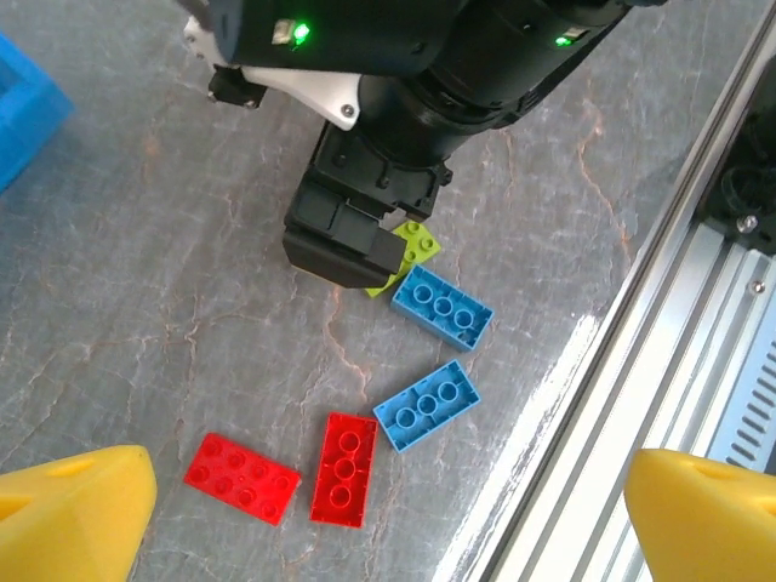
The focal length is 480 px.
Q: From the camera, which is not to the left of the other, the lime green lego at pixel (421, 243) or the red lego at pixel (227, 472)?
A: the lime green lego
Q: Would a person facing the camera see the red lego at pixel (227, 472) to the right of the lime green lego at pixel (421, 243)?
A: yes
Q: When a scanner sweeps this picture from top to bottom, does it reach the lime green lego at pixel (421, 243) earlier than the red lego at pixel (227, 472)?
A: yes
